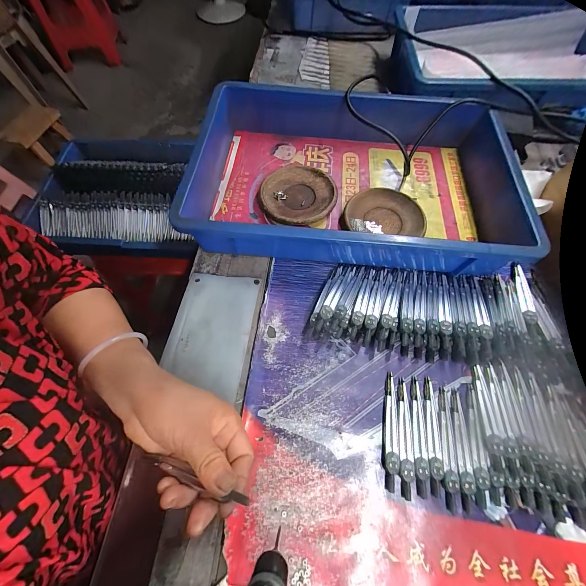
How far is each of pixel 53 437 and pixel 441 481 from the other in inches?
13.24

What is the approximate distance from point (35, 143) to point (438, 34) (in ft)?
4.719

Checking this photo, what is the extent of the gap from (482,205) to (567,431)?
0.973ft

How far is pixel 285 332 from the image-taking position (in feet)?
1.079

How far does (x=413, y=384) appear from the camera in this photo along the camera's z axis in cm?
30.5

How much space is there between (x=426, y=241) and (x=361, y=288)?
0.092 metres

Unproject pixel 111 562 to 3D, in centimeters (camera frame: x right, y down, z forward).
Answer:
(-17.3, 25.7, 25.2)

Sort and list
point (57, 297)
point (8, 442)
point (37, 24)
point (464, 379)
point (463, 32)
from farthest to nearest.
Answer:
point (37, 24)
point (463, 32)
point (464, 379)
point (57, 297)
point (8, 442)

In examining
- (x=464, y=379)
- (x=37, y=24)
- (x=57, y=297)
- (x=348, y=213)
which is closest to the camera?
(x=57, y=297)

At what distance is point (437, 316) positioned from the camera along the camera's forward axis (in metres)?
0.317

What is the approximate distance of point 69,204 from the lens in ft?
1.744

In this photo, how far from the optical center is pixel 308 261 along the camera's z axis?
1.207 feet

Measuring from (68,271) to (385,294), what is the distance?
36.9cm

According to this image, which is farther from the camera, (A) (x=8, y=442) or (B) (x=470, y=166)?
(B) (x=470, y=166)

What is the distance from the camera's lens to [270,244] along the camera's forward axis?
32.5 cm

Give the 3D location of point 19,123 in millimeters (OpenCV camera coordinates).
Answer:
(-1054, -655, 1016)

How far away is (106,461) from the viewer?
0.246 meters

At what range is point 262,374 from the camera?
0.306m

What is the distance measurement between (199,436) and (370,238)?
0.255m

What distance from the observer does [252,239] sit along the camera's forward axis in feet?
1.030

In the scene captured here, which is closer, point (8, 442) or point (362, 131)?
point (8, 442)

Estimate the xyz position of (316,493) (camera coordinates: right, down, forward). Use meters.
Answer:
(0.024, 0.199, 0.262)

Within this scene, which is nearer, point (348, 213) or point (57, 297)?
point (57, 297)
